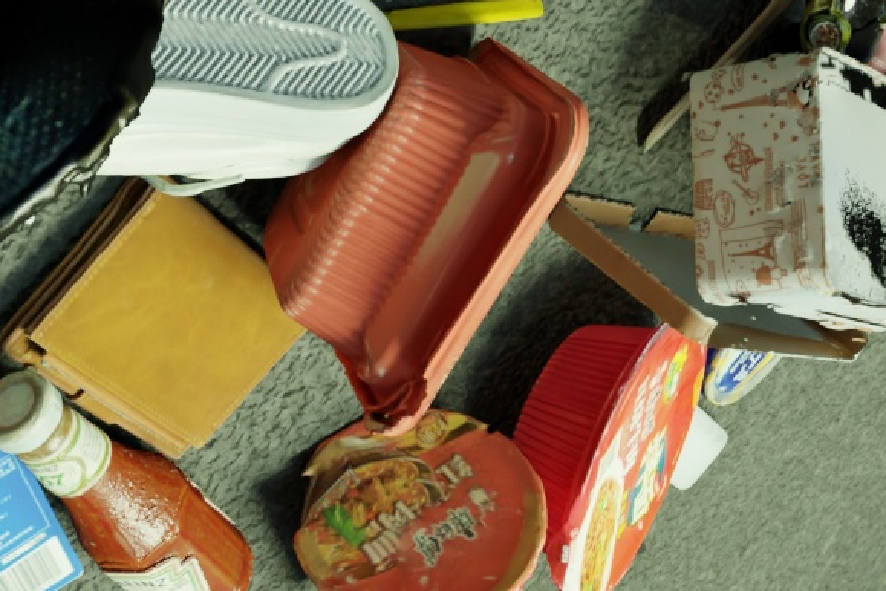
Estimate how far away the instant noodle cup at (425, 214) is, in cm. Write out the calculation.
Edges: (578, 97), (369, 428)
True size ≈ 17.5 cm
Size in pixels = √((578 - 369)² + (428 - 97)²) = 391 px
Focal length ≈ 1400 px
Depth = focal length · true size / size in pixels = 1400 · 17.5 / 391 = 62.7 cm
